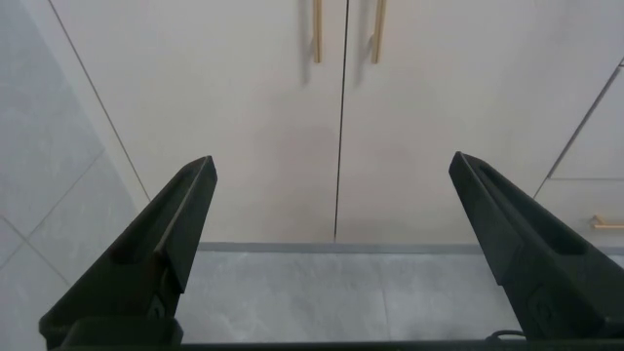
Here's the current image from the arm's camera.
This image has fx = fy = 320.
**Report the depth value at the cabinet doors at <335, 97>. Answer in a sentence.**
From where the picture was taken, the cabinet doors at <335, 97> are about 494 millimetres away.

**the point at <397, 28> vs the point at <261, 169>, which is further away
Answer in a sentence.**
Seen from the camera, of the point at <397, 28> and the point at <261, 169> the further one is the point at <261, 169>.

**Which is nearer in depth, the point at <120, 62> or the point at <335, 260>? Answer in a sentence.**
Between the point at <335, 260> and the point at <120, 62>, the nearer to the camera turns out to be the point at <120, 62>.

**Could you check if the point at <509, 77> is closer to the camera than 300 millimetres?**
No.

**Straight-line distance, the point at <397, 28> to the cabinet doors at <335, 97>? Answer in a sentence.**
distance from the point at <397, 28> to the cabinet doors at <335, 97> is roughly 131 millimetres

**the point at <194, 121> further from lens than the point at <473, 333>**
No.

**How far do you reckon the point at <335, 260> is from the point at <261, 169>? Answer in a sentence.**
The vector from the point at <335, 260> to the point at <261, 169> has a length of 372 millimetres.

